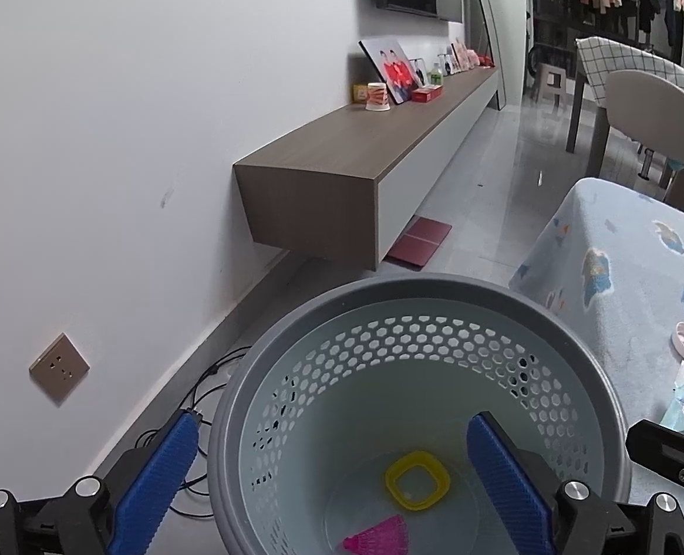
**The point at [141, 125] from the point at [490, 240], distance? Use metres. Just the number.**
1.030

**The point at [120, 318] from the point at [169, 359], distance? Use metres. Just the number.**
0.162

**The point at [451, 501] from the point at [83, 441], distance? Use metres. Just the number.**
0.614

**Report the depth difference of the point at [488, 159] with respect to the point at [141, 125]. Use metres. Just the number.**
1.208

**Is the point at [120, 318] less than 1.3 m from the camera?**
Yes

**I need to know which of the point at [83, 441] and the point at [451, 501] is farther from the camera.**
point at [83, 441]

